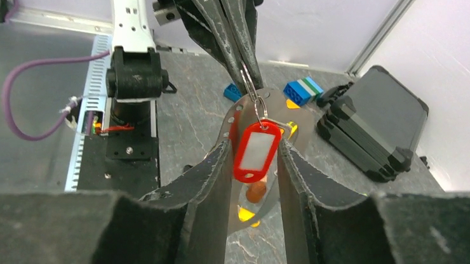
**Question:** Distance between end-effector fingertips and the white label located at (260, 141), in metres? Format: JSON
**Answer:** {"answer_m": 0.004}

